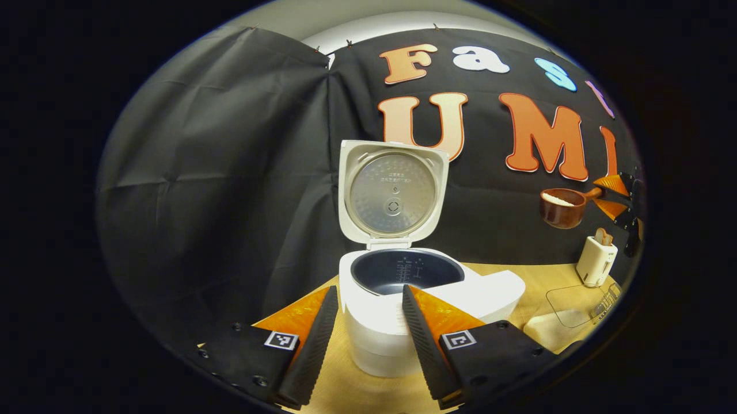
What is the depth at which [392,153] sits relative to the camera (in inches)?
14.07

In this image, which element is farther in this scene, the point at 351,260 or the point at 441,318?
the point at 351,260

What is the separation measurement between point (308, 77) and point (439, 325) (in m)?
1.102

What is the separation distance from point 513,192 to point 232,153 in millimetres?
902

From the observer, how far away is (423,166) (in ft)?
1.232

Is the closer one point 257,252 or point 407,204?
point 407,204

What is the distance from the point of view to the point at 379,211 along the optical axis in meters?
0.397

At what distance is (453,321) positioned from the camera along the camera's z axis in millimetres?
82

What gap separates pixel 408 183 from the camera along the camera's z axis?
385mm

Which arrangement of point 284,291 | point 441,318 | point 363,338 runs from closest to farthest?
1. point 441,318
2. point 363,338
3. point 284,291

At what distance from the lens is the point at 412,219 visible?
1.376ft

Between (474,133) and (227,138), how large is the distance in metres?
0.787

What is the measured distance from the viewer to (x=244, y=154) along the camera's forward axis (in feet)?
1.594

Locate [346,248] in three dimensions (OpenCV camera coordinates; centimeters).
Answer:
(-9.4, 19.6, 81.7)

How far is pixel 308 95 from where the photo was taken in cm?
69.9

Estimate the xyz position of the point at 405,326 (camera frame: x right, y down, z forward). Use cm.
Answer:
(3.0, 10.4, 11.6)

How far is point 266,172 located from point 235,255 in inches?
13.74

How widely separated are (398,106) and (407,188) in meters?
0.453

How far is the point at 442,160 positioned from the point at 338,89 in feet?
2.590

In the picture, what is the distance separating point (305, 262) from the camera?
27.84 inches

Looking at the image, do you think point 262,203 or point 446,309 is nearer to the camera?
point 446,309

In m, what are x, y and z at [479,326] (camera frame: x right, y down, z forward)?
(0.064, 0.075, 0.070)

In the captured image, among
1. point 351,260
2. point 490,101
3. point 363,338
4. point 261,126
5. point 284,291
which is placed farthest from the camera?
point 284,291
